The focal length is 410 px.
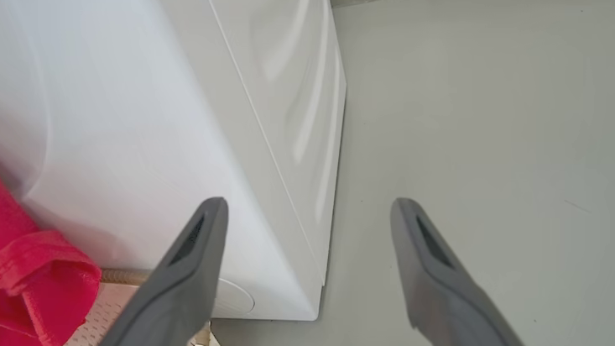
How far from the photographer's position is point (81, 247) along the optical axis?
0.38 m

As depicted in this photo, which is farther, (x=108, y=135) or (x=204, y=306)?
(x=108, y=135)

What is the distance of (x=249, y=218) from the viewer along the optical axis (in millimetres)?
310

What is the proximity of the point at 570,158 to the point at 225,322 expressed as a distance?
48.7 centimetres

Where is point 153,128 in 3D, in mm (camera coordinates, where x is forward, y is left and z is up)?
(251, 95, 27)

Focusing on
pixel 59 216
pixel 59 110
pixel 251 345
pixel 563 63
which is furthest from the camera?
pixel 563 63

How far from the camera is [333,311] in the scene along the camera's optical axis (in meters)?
0.47

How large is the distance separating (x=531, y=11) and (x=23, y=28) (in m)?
0.86

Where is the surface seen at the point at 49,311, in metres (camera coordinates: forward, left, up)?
(0.329, 0.214, -0.115)

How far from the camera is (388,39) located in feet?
2.81

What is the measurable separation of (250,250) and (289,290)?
75mm

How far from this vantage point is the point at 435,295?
7.8cm

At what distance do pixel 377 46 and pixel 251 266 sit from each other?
62.2 cm

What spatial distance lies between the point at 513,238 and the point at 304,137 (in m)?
0.27

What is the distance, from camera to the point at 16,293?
1.037 feet

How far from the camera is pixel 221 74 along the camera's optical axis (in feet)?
0.83

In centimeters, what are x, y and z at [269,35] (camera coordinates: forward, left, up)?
(34.8, 3.2, 11.5)

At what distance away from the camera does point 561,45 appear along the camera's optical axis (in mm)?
702

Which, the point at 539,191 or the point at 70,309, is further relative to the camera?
the point at 539,191

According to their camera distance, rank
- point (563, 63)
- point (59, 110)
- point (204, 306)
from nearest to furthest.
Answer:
point (204, 306) → point (59, 110) → point (563, 63)

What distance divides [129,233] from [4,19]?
0.19m

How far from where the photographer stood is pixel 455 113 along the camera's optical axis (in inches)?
25.60

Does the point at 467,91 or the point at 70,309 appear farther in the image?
the point at 467,91
